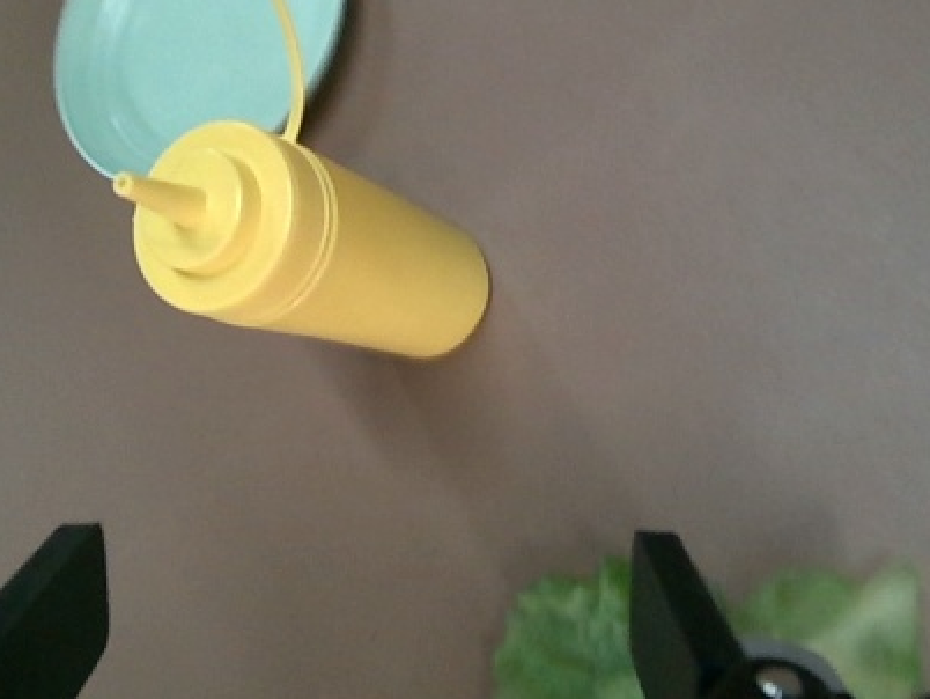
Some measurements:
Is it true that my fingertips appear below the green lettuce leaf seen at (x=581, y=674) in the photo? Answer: No.
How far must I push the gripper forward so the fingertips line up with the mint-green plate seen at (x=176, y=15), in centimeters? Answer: About 37.9 centimeters, forward only.
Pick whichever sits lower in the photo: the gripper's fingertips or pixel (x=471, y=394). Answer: The gripper's fingertips are lower in the photo.
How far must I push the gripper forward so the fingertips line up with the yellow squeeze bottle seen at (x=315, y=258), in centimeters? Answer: About 11.8 centimeters, forward only.
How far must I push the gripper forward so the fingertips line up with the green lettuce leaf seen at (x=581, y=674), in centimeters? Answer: About 16.1 centimeters, forward only.
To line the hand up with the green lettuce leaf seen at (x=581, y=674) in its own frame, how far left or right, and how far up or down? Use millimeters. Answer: In gripper coordinates, pointing the fingers straight at the green lettuce leaf seen at (x=581, y=674) calls for a shift of 68 millimeters to the right and 131 millimeters down.
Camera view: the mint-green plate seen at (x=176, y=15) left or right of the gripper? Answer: Going by the photo, left.
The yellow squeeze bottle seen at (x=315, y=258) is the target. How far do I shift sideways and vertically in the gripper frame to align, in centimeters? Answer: Move the gripper 2.5 centimeters to the left and 3.6 centimeters up.
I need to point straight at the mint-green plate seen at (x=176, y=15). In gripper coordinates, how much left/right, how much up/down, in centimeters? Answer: The alignment correction needed for the mint-green plate seen at (x=176, y=15) in the end effector's frame is 13.7 centimeters to the left and 14.0 centimeters up.
